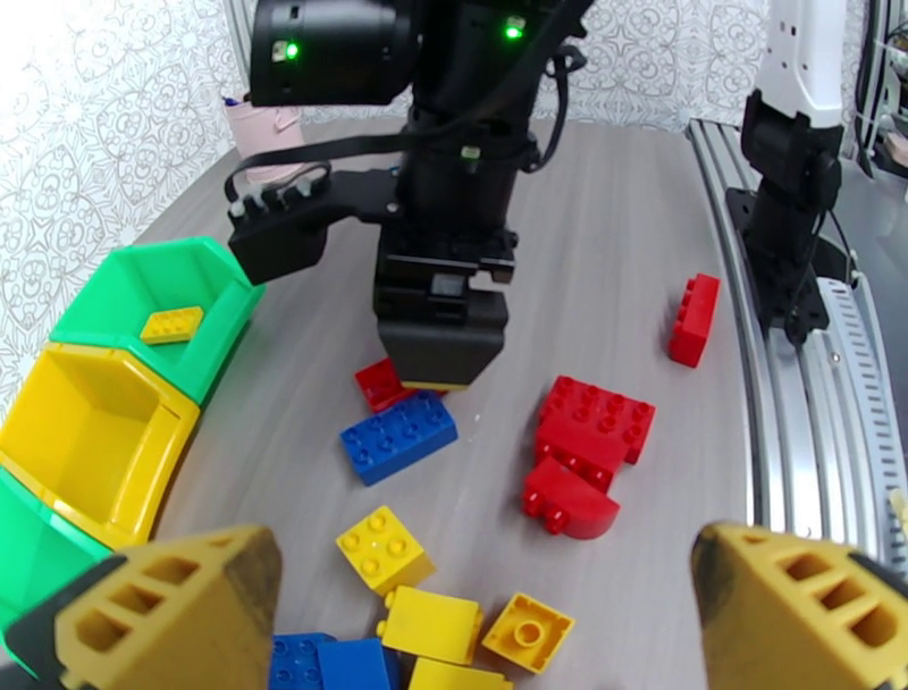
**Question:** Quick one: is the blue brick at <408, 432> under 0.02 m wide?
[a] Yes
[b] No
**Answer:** b

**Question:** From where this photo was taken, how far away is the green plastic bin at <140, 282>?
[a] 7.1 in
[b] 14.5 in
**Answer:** b

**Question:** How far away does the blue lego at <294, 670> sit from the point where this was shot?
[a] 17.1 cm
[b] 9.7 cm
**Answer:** a

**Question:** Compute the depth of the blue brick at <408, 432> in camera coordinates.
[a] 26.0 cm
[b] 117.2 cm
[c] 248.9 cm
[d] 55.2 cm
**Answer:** a

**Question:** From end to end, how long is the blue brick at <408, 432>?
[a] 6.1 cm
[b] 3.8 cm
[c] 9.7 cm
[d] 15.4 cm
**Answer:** a

